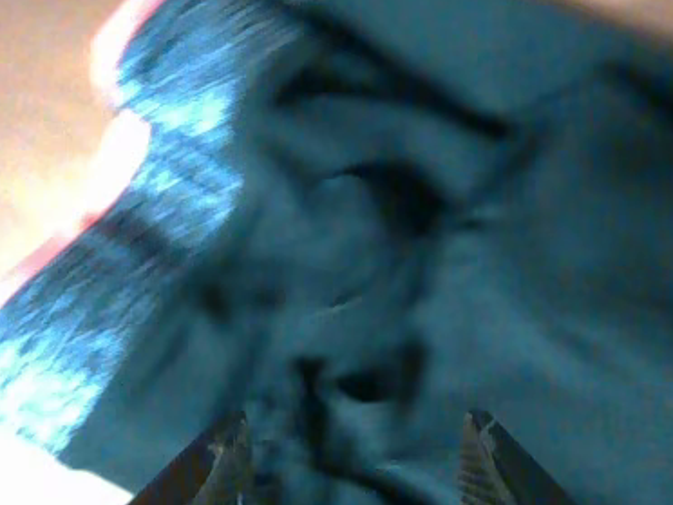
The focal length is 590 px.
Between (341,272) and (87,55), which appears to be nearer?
(341,272)

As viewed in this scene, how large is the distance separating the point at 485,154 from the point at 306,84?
63mm

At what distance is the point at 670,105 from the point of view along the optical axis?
0.164m

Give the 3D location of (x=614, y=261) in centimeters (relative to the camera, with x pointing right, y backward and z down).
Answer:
(8.0, -16.6, 0.3)

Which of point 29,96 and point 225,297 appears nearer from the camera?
point 225,297

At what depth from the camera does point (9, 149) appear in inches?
9.26

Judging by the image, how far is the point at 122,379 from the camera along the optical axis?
199mm

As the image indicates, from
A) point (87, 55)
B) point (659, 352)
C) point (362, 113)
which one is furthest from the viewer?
point (87, 55)

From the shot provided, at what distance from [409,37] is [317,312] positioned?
0.094 meters

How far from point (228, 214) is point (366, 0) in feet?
0.276

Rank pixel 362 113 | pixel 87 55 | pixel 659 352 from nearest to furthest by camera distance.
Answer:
pixel 659 352 < pixel 362 113 < pixel 87 55

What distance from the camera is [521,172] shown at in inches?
6.94

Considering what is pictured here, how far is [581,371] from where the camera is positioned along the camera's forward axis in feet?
0.564

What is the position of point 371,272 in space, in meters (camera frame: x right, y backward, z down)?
(0.012, -0.192, 0.006)

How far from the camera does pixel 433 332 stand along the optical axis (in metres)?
0.189

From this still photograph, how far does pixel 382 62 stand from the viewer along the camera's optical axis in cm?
18.7

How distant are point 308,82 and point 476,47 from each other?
55 mm

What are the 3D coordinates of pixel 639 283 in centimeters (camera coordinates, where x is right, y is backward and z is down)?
(8.6, -16.4, 0.9)

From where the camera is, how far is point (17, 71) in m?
0.229

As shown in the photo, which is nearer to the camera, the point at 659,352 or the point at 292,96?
the point at 659,352

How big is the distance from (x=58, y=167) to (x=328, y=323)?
0.404ft

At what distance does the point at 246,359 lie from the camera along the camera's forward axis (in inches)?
7.91
